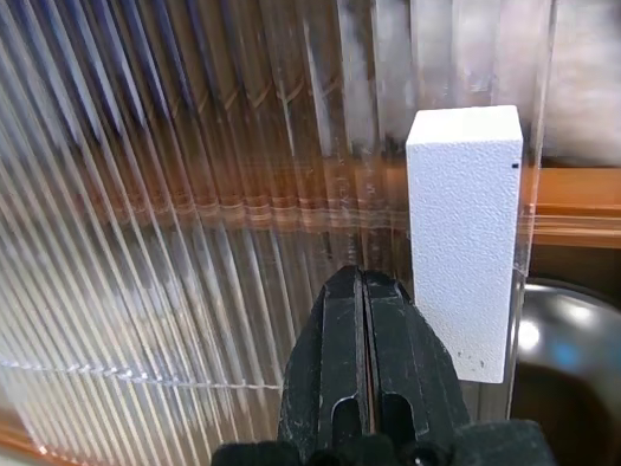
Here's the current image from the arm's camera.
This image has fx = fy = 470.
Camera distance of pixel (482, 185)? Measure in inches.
3.4in
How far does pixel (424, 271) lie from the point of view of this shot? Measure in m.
0.100m
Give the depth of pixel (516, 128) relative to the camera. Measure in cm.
8.6cm
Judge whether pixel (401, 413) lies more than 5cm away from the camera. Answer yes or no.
yes
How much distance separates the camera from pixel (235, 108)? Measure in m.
0.120m
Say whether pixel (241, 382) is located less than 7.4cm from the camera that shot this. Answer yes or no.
no
